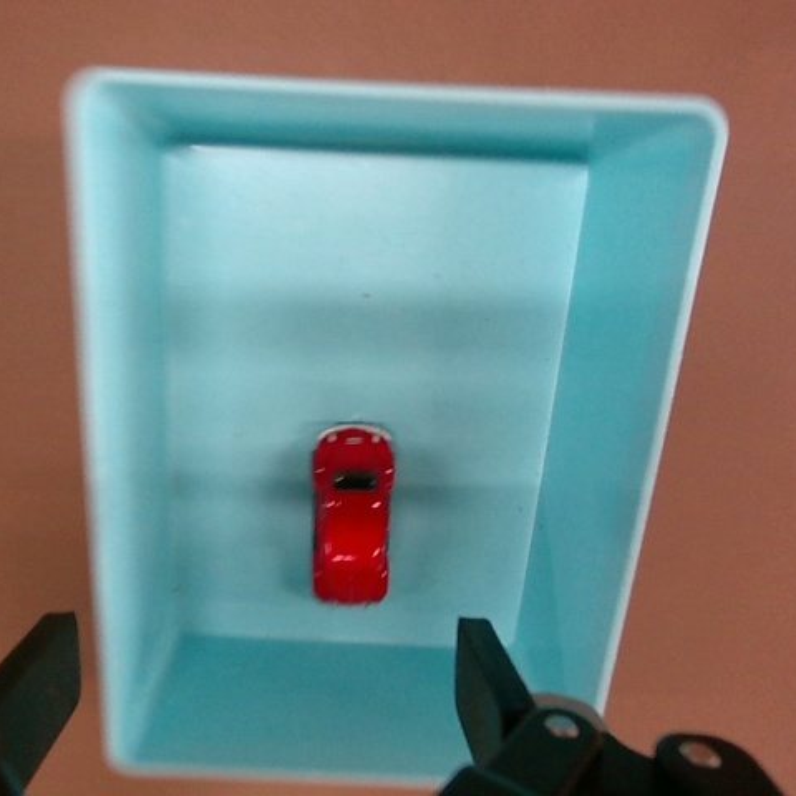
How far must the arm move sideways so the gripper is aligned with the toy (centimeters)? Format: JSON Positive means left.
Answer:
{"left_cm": -3.2}
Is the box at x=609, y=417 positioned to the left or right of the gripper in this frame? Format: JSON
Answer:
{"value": "right"}
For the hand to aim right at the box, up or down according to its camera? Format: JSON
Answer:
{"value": "up"}
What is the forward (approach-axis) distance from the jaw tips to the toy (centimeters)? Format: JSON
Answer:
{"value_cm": 17.6}
